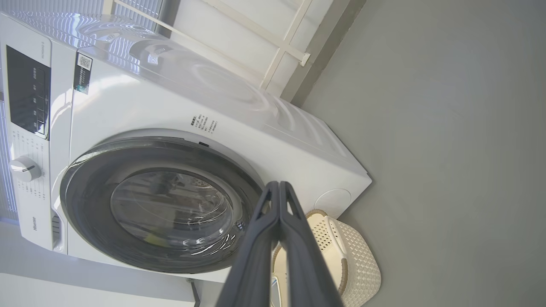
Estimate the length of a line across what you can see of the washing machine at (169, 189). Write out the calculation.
True size ≈ 58.2 cm
Edges: (156, 271), (193, 52)
Apparent size = √((193 - 156)² + (271 - 52)²) = 222 px
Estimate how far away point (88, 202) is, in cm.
42.1
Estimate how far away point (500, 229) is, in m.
0.304
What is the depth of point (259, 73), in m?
1.145
